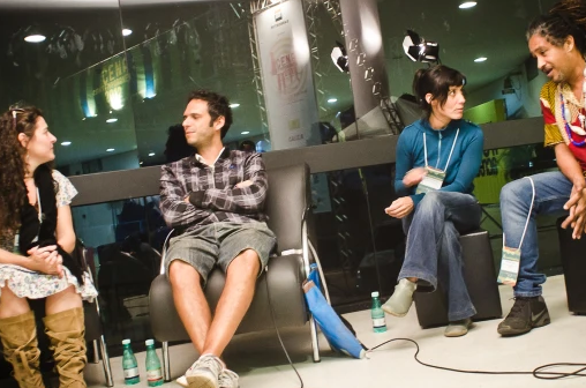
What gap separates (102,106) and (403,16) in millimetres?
1872

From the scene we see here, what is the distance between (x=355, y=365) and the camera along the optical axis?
2894 mm

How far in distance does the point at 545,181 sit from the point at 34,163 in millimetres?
2270

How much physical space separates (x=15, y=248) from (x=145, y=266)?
1.10 metres

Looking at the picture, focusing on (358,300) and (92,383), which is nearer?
(92,383)

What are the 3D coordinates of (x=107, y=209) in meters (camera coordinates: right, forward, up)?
(-1.04, 4.02, -0.09)

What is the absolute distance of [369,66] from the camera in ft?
13.9

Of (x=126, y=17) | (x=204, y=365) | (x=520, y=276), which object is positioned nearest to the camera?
(x=204, y=365)

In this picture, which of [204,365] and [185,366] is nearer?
[204,365]

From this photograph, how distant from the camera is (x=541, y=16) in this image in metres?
3.05

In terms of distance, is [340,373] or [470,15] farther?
[470,15]

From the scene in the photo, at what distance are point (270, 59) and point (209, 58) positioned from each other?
1.19ft

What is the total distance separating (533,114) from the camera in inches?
170

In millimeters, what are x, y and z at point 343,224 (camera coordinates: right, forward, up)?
(307, 4284, -186)

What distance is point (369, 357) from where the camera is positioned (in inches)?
118

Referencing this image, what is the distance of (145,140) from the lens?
4.03m

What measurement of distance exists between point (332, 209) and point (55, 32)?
1.87m

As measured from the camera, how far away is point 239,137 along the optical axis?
13.5 ft

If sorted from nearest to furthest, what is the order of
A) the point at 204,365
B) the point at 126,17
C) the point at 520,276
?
the point at 204,365, the point at 520,276, the point at 126,17

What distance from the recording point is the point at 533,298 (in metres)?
3.06

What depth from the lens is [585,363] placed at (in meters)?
2.39

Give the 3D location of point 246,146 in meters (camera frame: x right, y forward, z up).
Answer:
(-0.27, 4.11, 0.28)

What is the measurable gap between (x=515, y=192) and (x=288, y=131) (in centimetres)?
153
